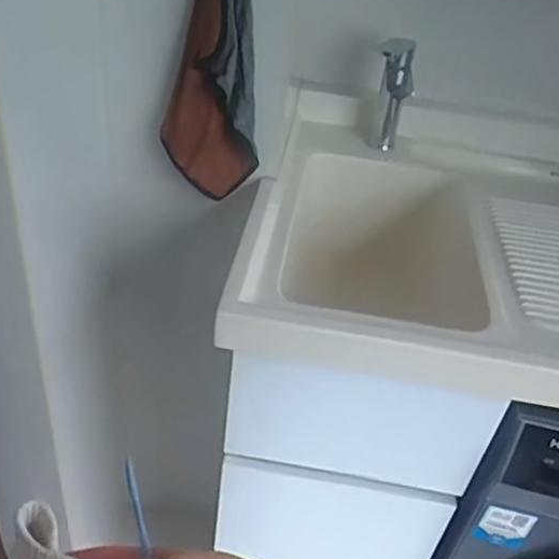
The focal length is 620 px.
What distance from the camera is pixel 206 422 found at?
4.182 feet

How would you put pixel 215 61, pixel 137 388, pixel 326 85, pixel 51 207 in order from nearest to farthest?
1. pixel 215 61
2. pixel 51 207
3. pixel 326 85
4. pixel 137 388

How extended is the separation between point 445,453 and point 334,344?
252 mm

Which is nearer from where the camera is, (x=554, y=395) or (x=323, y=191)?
(x=554, y=395)

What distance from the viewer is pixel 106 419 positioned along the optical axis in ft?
4.21

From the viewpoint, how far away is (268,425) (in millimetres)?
815

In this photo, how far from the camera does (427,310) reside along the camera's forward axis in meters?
1.03

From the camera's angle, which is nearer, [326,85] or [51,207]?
[51,207]

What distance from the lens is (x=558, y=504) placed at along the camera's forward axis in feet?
2.59

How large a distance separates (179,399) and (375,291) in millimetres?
467

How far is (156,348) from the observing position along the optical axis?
1189 millimetres

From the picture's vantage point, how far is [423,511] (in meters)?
0.87

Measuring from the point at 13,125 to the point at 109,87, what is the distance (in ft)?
0.53

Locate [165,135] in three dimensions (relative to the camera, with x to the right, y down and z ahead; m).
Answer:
(-0.156, -0.197, 0.847)

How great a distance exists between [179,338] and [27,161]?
1.390 ft

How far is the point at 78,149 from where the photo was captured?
91.0 centimetres

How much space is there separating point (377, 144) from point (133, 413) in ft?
2.38

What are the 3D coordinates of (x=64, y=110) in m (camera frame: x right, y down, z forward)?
(-0.304, -0.239, 0.876)

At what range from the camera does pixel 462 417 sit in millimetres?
751

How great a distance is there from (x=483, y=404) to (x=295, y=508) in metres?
0.33

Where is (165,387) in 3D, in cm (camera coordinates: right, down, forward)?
(-22.9, 21.6, 124.4)

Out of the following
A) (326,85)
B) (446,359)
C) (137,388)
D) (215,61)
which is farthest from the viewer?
(137,388)

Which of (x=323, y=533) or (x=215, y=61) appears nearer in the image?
(x=215, y=61)
